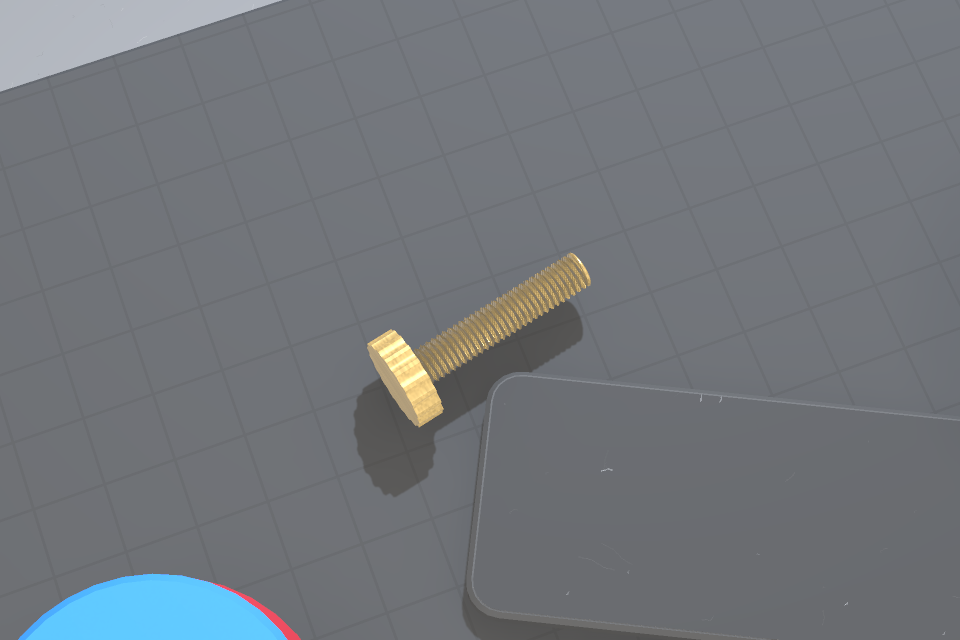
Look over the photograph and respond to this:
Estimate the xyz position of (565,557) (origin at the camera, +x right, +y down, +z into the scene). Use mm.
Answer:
(25, 68, 584)

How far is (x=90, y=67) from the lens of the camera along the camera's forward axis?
2.120 ft

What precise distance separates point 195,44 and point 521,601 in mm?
209

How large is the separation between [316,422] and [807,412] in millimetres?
145

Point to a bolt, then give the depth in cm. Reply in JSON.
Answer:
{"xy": [469, 338], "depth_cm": 59.5}

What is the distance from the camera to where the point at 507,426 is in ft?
1.959

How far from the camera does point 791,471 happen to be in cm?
59.3

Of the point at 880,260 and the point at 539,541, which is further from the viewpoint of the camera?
the point at 880,260

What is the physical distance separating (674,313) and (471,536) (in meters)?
0.094

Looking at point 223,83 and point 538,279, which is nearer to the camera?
point 538,279

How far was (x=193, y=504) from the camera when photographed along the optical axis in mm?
597

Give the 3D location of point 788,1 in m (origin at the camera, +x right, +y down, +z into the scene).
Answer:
(0.099, -0.103, 0.655)

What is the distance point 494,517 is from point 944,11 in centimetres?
22.4

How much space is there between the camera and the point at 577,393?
0.601m

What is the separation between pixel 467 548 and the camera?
1.945 ft

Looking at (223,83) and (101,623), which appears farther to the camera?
(223,83)

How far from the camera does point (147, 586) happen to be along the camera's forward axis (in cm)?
47.9

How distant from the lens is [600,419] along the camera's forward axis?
0.598 m
